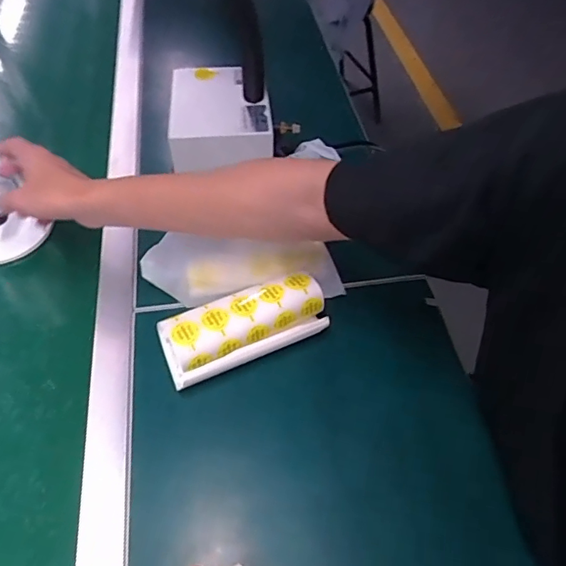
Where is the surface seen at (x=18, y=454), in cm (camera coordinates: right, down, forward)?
(-24.5, 15.8, 45.8)

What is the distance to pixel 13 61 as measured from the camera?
1660 millimetres

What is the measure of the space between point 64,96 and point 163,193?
1.665 m

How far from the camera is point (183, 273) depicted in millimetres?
555

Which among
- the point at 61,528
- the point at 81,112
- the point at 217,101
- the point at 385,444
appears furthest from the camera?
the point at 81,112

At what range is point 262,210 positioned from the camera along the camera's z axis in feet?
1.453

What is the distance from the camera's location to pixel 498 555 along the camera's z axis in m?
0.421

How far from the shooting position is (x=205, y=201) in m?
0.454

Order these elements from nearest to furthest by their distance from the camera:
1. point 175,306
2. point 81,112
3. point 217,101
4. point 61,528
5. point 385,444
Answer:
point 61,528
point 385,444
point 175,306
point 217,101
point 81,112

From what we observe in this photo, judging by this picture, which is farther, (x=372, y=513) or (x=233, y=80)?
(x=233, y=80)

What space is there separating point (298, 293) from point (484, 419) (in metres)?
0.224

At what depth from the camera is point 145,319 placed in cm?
56.5

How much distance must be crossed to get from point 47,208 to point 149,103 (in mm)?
610

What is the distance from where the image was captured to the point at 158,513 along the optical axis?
43.4 cm

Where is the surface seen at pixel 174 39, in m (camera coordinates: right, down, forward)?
(-0.221, -0.496, 1.008)

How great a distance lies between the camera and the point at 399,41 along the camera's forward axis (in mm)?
2058

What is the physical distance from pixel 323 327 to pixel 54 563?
0.319m

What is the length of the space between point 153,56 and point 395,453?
3.031 feet

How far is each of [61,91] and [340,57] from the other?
1035 mm

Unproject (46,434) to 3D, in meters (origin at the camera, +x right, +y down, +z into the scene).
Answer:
(-0.230, 0.147, 0.481)

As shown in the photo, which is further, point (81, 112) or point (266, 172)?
point (81, 112)

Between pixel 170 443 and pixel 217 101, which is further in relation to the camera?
pixel 217 101

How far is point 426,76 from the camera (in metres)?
2.223
